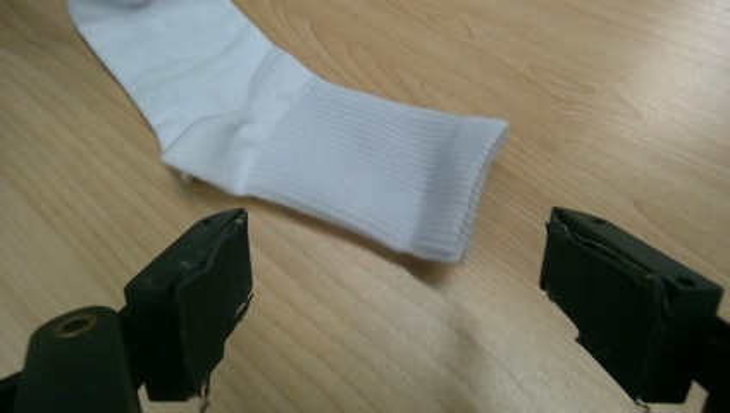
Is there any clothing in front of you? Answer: Yes, a sock.
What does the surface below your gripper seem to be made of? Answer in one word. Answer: Wood
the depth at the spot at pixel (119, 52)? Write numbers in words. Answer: Nine inches
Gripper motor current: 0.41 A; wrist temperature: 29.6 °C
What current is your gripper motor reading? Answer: The gripper motor current reads 0.41 A.
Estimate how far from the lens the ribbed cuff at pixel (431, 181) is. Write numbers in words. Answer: Seven inches
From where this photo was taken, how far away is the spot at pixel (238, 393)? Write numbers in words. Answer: Five inches
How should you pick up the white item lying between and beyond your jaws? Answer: Pinch the fabric gently and lift.
